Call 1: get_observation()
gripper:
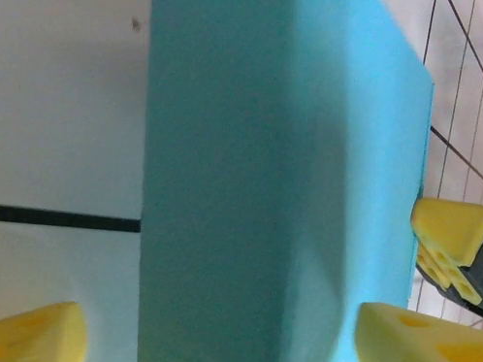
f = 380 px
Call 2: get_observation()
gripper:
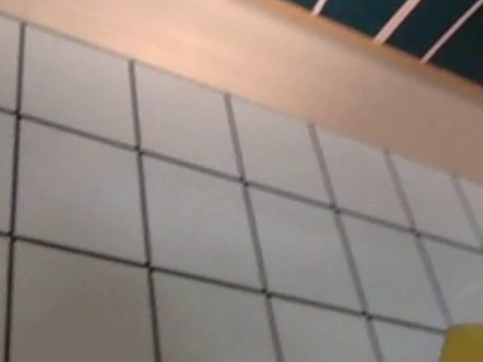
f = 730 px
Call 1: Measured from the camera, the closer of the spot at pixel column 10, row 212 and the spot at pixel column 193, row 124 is the spot at pixel column 193, row 124.
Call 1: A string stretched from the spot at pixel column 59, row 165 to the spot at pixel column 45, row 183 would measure 0.6 centimetres.
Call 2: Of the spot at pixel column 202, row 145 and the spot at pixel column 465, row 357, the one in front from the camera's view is the spot at pixel column 465, row 357.
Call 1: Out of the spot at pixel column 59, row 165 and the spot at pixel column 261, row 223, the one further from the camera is the spot at pixel column 59, row 165.
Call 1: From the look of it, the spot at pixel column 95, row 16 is 9.6 centimetres from the camera.
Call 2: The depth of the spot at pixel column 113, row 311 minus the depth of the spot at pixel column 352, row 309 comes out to -14.2 centimetres.
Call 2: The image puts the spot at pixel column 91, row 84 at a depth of 56.8 centimetres.
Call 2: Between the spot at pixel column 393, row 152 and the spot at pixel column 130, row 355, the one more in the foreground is the spot at pixel column 130, row 355.
